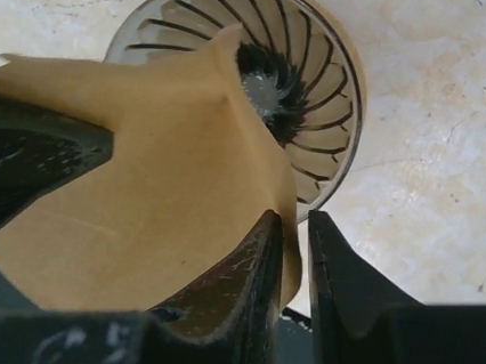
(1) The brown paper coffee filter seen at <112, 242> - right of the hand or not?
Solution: No
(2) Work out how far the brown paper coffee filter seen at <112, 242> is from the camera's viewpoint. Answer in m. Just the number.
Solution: 0.168
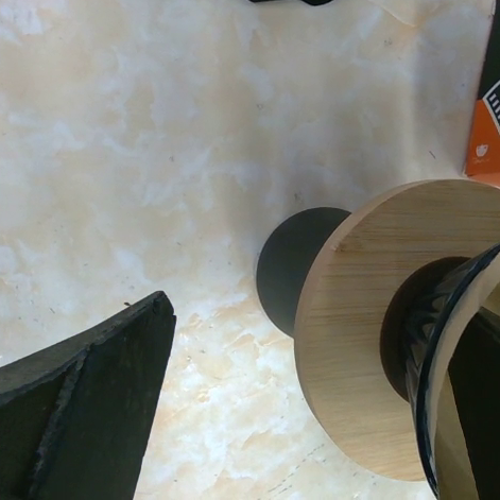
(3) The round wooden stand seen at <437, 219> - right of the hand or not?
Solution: Yes
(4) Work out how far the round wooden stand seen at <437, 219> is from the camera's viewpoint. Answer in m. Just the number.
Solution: 0.169
